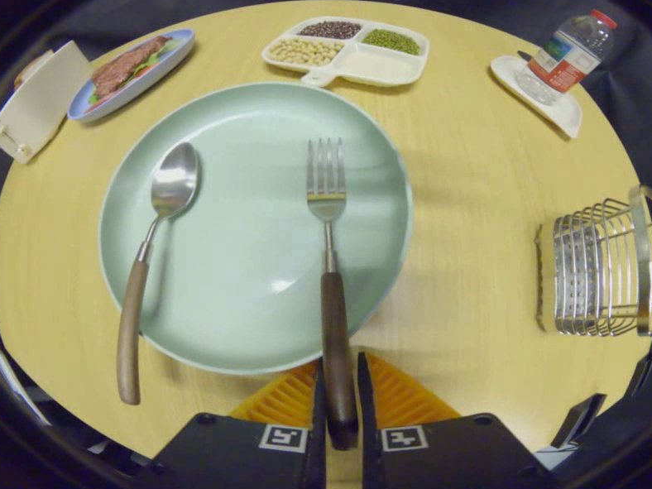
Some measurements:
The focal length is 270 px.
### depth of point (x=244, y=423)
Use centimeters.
Roughly 6.6 centimeters

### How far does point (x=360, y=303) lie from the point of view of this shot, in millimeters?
Roughly 139 millimeters

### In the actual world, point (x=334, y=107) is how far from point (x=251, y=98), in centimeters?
Roughly 6.6 centimeters

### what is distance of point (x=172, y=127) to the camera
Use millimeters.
Roughly 159 millimeters

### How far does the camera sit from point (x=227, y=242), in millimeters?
Roughly 160 millimeters

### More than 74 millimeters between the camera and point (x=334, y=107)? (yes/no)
Yes

